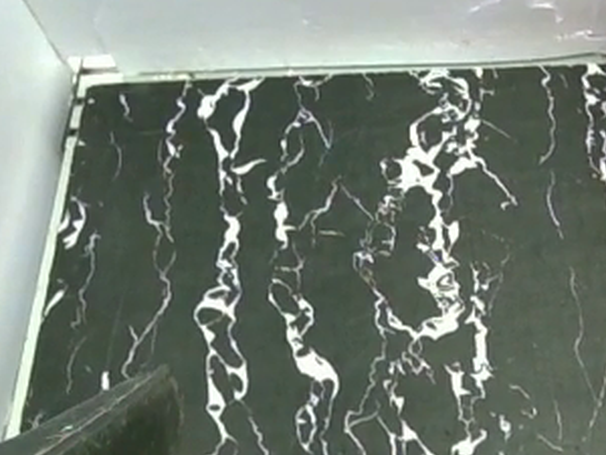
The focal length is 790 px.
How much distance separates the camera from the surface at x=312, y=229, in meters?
The camera is 0.532 metres from the surface at x=312, y=229.
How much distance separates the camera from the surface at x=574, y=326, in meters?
The camera is 0.467 metres from the surface at x=574, y=326.
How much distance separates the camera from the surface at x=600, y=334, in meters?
The camera is 0.461 metres from the surface at x=600, y=334.
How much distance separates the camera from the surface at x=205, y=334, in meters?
The camera is 0.503 metres from the surface at x=205, y=334.
